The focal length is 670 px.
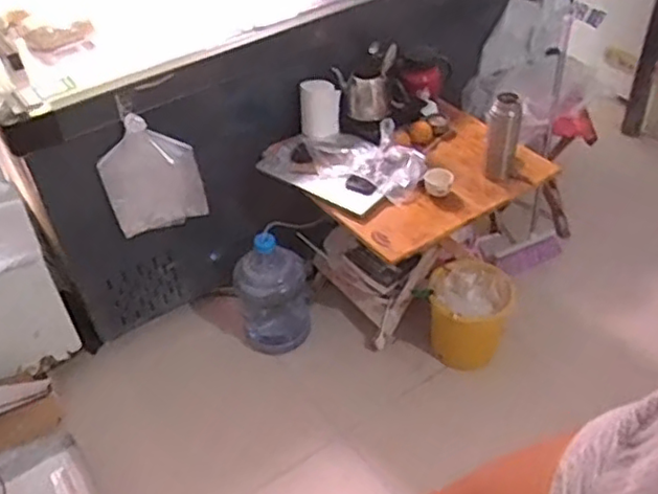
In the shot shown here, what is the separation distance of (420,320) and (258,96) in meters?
0.827

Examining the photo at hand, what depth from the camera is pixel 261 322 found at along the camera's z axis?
6.902ft

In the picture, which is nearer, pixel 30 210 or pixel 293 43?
pixel 30 210

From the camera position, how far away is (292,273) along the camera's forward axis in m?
2.051

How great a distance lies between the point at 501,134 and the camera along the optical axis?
183.2 cm

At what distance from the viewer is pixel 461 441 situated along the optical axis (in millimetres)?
2073

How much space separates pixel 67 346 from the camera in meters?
2.016

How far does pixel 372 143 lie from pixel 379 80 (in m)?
0.200

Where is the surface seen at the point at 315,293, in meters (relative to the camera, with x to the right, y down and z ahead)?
(-0.047, 0.160, 2.322)

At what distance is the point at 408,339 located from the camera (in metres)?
2.103

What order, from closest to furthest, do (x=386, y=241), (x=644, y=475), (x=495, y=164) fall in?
(x=644, y=475), (x=386, y=241), (x=495, y=164)

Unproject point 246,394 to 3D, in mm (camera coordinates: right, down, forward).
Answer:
(-268, 476, 2185)

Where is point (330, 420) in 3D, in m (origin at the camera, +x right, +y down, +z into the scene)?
(0.003, 0.549, 2.140)

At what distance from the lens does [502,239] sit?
2476 mm

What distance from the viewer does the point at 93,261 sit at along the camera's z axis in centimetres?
192.6

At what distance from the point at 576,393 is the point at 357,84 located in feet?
3.649

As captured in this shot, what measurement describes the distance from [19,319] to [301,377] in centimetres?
86.1

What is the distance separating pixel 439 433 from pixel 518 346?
0.380m

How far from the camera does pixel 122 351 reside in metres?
2.181

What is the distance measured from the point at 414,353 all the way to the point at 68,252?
41.74 inches

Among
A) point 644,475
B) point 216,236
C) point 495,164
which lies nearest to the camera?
point 644,475

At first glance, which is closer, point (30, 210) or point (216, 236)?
point (30, 210)

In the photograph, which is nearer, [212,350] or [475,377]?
[475,377]
